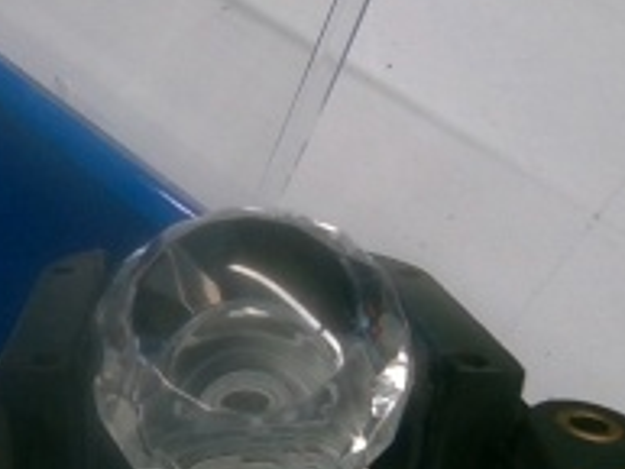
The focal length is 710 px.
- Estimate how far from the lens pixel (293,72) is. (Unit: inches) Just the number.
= 8.2
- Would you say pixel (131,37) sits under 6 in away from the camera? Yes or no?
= No
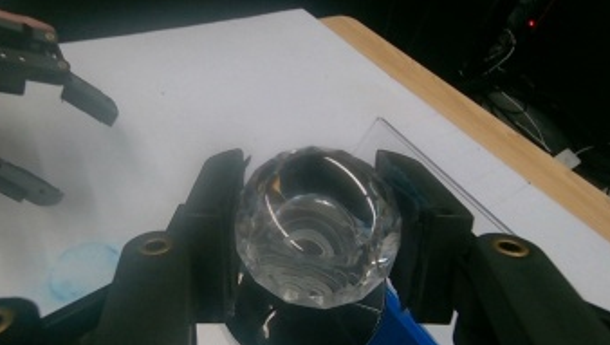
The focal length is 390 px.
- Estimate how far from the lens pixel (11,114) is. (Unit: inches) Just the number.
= 13.2
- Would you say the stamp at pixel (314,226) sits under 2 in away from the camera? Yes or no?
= No
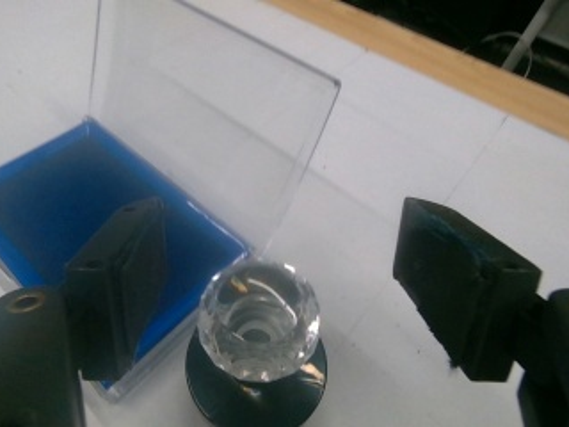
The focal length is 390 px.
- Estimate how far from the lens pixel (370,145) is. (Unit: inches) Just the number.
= 10.2
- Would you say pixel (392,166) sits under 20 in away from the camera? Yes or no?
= Yes
